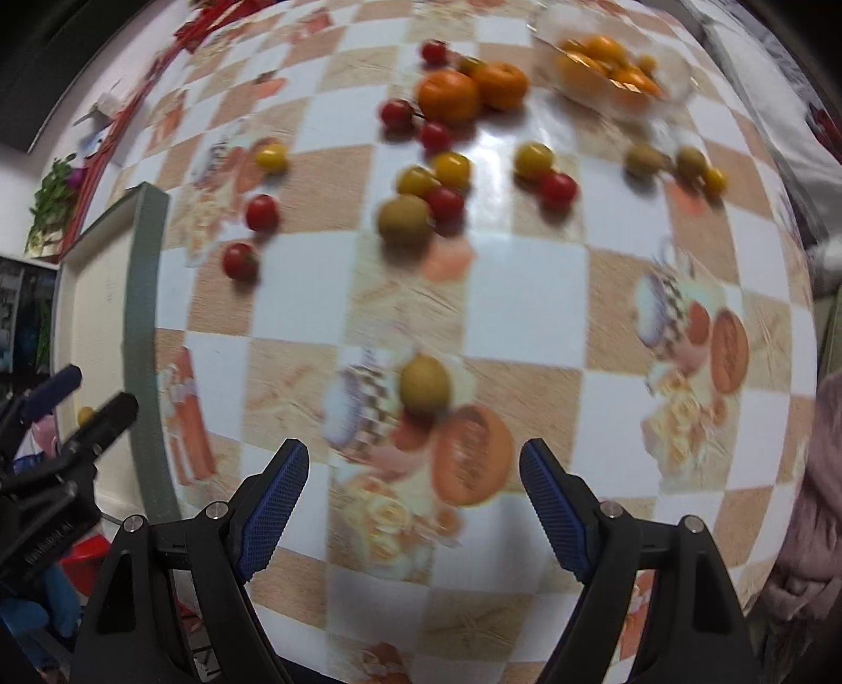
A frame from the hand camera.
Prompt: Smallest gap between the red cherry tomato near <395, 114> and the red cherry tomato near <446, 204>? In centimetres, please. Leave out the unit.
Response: 6.0

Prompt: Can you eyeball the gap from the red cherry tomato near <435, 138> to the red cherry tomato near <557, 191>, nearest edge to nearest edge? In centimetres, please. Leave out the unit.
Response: 5.5

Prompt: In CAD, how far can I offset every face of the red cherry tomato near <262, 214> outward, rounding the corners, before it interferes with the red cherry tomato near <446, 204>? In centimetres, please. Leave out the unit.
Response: 9.4

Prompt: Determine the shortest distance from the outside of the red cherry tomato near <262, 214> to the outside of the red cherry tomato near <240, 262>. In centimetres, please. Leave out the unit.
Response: 1.2

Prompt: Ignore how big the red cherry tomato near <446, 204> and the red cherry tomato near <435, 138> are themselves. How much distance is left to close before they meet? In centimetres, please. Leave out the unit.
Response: 3.3

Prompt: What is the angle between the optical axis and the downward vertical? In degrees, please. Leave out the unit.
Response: 10

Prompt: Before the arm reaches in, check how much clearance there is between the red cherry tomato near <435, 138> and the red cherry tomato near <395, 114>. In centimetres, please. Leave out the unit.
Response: 1.4

